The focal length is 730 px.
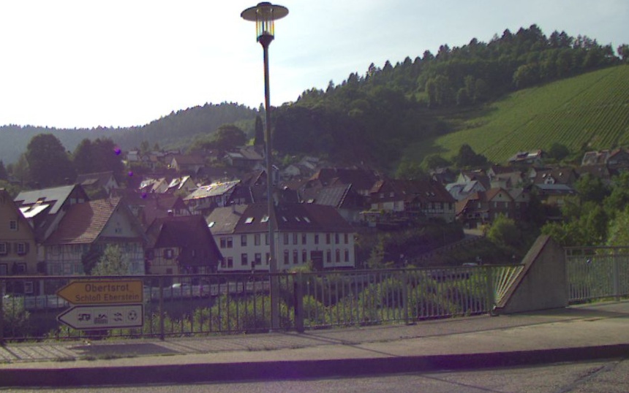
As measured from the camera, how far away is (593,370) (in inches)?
353

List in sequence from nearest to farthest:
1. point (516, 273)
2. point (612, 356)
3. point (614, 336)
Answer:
point (612, 356) → point (614, 336) → point (516, 273)

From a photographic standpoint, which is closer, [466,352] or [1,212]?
[466,352]

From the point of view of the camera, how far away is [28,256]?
74138mm

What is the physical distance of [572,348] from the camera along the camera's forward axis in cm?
999

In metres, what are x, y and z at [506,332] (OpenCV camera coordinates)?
(2.68, 1.90, 11.11)

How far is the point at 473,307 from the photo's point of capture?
13.8 m

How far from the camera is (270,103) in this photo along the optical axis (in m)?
11.7

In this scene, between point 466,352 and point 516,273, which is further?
point 516,273

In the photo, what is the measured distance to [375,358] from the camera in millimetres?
8851

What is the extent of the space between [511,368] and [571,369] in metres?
0.64

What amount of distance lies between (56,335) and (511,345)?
5.95 m

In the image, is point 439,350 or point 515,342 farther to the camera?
point 515,342

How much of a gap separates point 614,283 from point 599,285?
750 millimetres

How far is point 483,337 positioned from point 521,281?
4.46m

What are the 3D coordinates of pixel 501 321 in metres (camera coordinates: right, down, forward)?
(2.94, 1.97, 12.51)

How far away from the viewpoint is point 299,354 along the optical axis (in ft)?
28.3

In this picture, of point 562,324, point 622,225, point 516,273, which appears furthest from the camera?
point 622,225

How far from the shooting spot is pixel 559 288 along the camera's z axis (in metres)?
15.6

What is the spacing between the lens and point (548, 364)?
9444 millimetres

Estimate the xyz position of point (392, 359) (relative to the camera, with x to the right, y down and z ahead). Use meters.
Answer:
(0.89, 1.88, 8.91)

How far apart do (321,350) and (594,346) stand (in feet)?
11.8

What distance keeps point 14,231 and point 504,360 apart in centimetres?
7215
